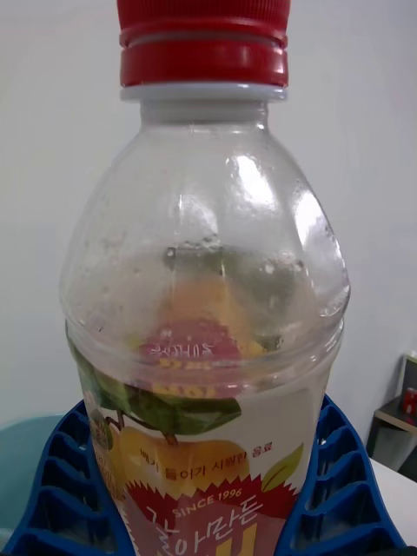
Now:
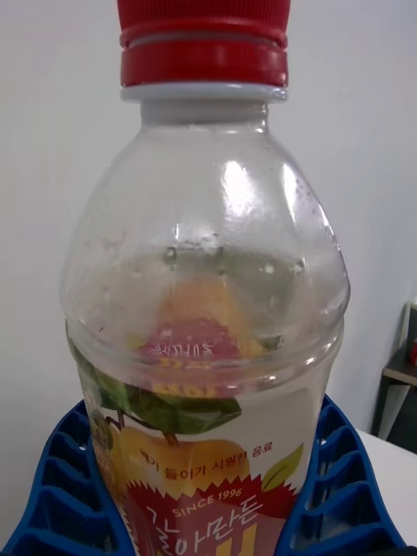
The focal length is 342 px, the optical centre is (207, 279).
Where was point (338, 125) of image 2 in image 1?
[327, 201]
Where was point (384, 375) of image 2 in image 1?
[376, 417]
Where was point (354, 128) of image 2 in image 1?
[341, 203]
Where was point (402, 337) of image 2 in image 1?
[398, 388]
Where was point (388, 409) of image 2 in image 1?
[379, 452]
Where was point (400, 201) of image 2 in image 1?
[387, 261]
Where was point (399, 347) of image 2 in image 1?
[395, 396]
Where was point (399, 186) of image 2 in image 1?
[386, 248]
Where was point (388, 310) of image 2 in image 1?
[380, 354]
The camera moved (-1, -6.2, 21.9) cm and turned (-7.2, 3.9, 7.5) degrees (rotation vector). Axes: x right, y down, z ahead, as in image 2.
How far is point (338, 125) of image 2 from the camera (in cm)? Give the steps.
In image 1: (327, 201)
Lens distortion: small
Without the rotation = (327, 201) rotated by (7.2, -3.9, -7.5) degrees = (292, 142)
Parallax in x = 292 - 338 = -46 px
Pixels from centre = 292 - 207 = 85 px
Depth = (focal length * move right - pixels from centre * move ahead) / parallax = (342 * (-1) - 85 * 21.9) / (-46) = (-342 - 1861.5) / (-46) = -2203.5 / (-46) = 47.9 cm
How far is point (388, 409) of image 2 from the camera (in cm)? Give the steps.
In image 1: (379, 452)
Lens distortion: small
Without the rotation = (379, 452) rotated by (7.2, -3.9, -7.5) degrees = (360, 377)
Parallax in y = 377 - 409 = -32 px
Pixels from centre = 377 - 279 = 98 px
Depth = (focal length * move down - pixels from centre * move ahead) / parallax = (342 * (-6.2) - 98 * 21.9) / (-32) = (-2120.4 - 2146.2) / (-32) = -4266.6 / (-32) = 133.3 cm
